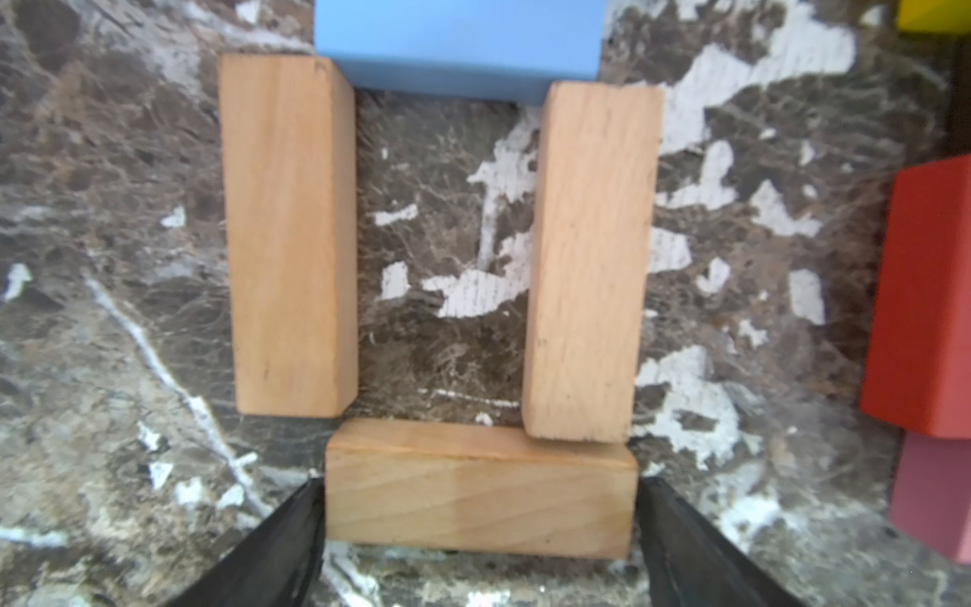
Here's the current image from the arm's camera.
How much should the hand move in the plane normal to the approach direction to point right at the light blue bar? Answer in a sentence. Move 0.006 meters to the left and 0.102 meters up to align with the light blue bar.
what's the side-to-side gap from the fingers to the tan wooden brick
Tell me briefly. Something like 0.001 meters to the left.
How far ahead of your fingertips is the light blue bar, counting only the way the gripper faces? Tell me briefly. 0.024 meters ahead.
